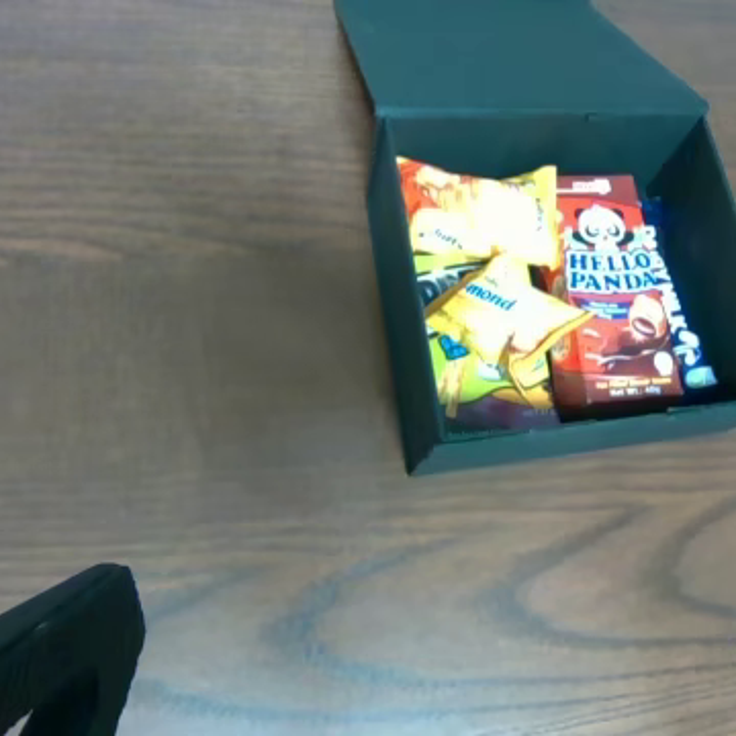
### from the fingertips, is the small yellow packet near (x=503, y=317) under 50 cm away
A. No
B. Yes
B

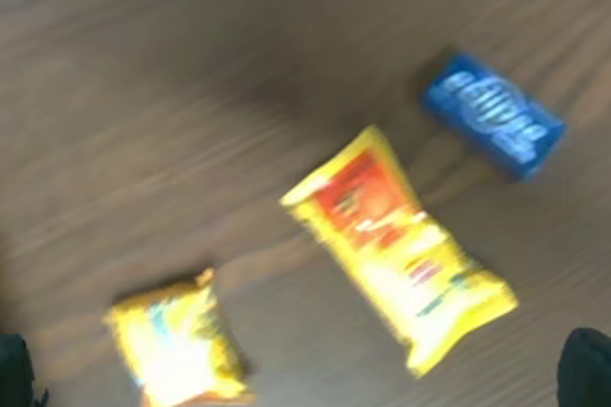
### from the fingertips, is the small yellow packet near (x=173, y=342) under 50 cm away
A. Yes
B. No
A

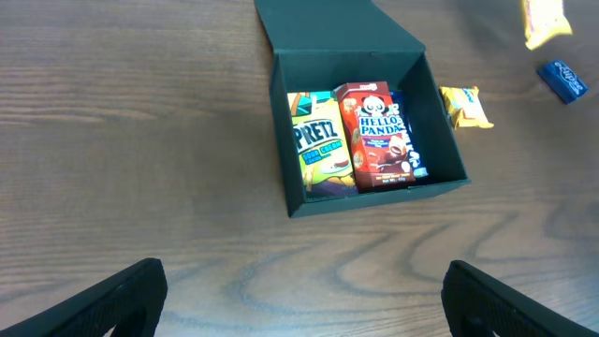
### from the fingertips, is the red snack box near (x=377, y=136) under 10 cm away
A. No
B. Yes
A

